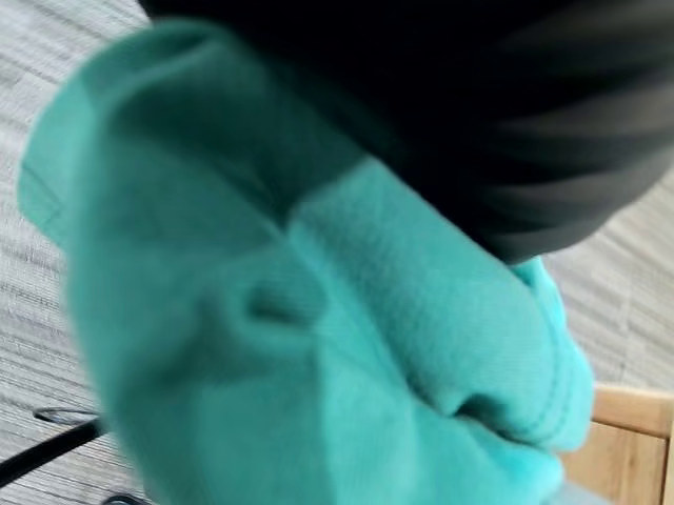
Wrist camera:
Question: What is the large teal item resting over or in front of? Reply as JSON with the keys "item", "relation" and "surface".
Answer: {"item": "teal cloth", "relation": "over", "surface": "grey streaked surface"}

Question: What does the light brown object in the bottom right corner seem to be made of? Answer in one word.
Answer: Wood

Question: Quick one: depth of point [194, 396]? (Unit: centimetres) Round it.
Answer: 6

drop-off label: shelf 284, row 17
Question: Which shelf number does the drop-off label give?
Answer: The drop-off label gives shelf 284.

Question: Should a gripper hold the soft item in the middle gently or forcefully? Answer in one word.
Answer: Gently

